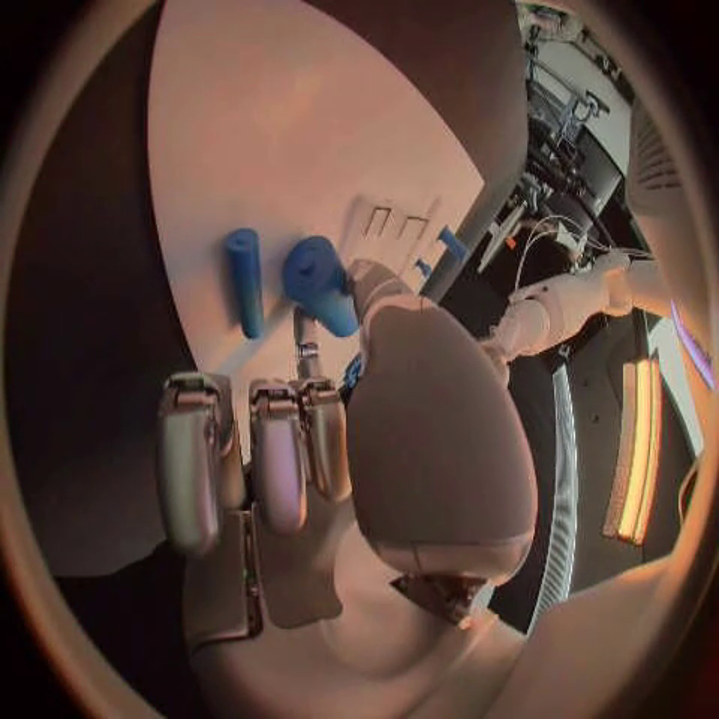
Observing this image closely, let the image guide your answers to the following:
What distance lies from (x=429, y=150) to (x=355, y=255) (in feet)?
0.303

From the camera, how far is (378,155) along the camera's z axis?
0.322 feet

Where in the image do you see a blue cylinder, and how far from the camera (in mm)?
[246,279], 79 mm

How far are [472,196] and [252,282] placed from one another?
323mm

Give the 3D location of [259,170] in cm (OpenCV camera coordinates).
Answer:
(-4.0, -6.3, 6.4)

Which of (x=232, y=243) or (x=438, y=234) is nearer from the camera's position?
(x=232, y=243)

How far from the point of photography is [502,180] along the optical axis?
0.303 m

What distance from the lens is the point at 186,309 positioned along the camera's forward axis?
0.255ft

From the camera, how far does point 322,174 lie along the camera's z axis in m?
0.086

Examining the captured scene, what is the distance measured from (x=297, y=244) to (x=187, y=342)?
0.253 feet

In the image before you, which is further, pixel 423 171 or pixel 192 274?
pixel 423 171

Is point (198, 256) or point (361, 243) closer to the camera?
point (198, 256)

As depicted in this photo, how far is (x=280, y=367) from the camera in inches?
6.99

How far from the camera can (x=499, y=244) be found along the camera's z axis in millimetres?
1301

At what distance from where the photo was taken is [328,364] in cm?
27.3

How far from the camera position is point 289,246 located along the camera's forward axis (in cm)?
10.4

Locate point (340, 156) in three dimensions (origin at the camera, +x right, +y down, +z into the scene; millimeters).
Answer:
(-8, -84, 85)

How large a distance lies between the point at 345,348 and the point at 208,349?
19.0 cm
